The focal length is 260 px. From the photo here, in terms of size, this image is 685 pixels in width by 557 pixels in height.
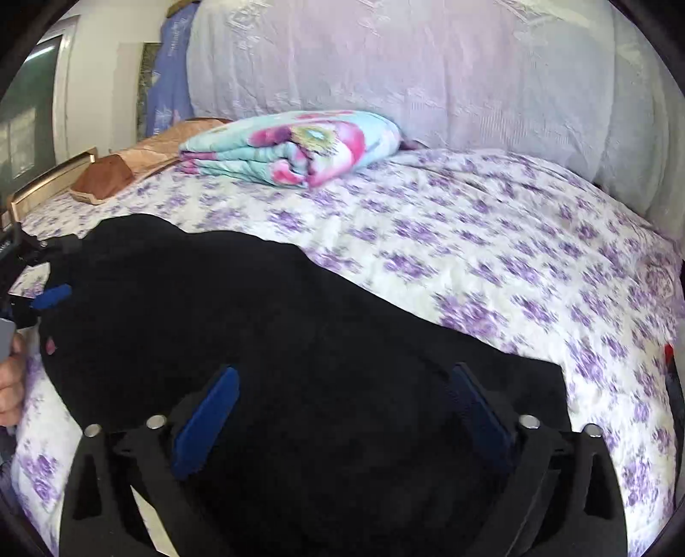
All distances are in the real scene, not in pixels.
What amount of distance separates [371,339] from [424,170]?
573 mm

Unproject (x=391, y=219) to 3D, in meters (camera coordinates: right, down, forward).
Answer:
(0.072, -0.109, 0.383)

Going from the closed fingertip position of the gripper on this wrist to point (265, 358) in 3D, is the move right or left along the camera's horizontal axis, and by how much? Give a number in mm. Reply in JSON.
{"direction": "left", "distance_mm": 52}

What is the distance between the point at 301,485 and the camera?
0.349 feet

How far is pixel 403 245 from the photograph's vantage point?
0.327 meters

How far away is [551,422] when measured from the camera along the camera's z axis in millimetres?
122

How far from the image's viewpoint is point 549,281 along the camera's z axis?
303 millimetres

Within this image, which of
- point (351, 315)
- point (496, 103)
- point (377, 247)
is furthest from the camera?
point (496, 103)

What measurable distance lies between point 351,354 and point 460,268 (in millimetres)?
189

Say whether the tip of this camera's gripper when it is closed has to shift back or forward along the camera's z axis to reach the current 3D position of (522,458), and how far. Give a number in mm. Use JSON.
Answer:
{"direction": "back", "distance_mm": 82}

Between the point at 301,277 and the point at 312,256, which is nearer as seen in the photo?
the point at 301,277

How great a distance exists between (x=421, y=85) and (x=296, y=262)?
68.4cm

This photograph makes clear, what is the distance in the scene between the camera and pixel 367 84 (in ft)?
1.952

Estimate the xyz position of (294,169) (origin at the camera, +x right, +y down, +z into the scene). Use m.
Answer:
(-0.085, -0.210, 0.414)

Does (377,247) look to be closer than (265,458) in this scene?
No

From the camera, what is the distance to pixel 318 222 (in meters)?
0.347

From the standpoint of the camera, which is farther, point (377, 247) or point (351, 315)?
point (377, 247)

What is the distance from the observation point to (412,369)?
0.170 metres

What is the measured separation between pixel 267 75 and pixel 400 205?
747 mm

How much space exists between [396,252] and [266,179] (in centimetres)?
27.8

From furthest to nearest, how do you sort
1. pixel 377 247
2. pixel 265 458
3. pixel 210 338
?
pixel 377 247
pixel 210 338
pixel 265 458

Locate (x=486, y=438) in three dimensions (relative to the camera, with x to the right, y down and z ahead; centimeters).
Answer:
(4.8, 4.9, 6.9)

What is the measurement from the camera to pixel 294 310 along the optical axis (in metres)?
0.195

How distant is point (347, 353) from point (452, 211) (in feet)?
1.301

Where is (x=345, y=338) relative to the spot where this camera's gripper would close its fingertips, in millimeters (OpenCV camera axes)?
(0, -4, 54)

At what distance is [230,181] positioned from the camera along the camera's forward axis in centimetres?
45.1

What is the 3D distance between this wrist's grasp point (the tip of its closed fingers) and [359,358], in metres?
0.045
